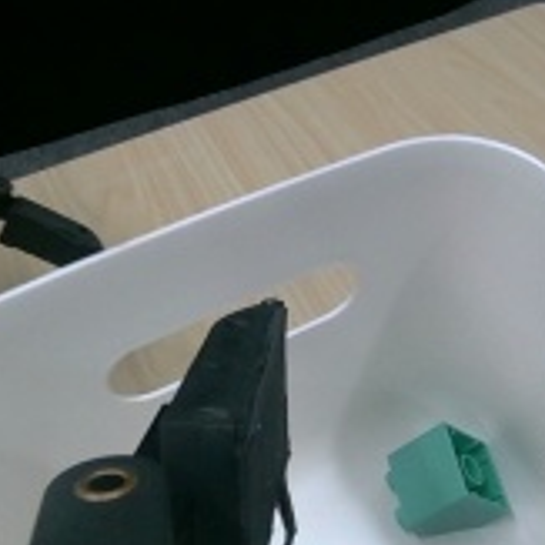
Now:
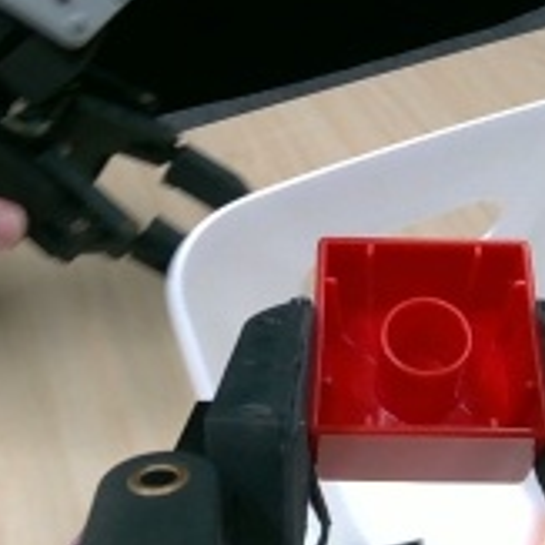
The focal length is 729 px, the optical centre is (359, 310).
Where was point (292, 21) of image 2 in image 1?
[223, 22]
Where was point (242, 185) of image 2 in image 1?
[94, 238]
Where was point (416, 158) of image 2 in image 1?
[222, 231]
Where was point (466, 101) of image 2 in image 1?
[373, 116]
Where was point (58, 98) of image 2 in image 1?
out of view
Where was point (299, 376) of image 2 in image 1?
on the gripper
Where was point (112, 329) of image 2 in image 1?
out of view
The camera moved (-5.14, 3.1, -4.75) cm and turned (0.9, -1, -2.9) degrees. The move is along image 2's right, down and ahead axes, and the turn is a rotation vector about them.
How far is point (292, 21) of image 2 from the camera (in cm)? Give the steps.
Match in image 1: (223, 22)
Lens distortion: small
Corrected for the turn = (223, 22) rotated by (-0.9, 1, 2.9) degrees = (251, 30)
Shift in x = 251 - 292 = -41 px
Pixels from centre = 251 - 359 = -108 px
Depth = (focal length * move right - pixels from centre * move ahead) / shift = (729 * (-5.14) - (-108) * (-4.75)) / (-41) = (-3747.06 - 513) / (-41) = -4260.06 / (-41) = 103.9 cm
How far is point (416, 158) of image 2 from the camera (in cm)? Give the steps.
Match in image 1: (222, 231)
Lens distortion: small
Corrected for the turn = (222, 231) rotated by (-0.9, 1, 2.9) degrees = (239, 236)
Shift in x = 239 - 416 = -177 px
Pixels from centre = 239 - 359 = -120 px
Depth = (focal length * move right - pixels from centre * move ahead) / shift = (729 * (-5.14) - (-120) * (-4.75)) / (-177) = (-3747.06 - 570) / (-177) = -4317.06 / (-177) = 24.4 cm
